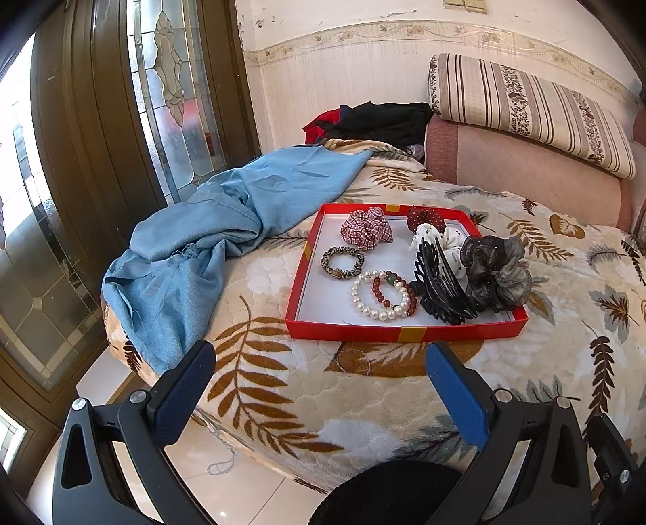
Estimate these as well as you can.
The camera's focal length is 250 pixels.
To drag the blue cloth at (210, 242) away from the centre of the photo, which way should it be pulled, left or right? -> Left
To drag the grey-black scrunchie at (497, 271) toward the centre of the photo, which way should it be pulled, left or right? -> Left
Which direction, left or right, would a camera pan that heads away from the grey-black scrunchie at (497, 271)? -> Left
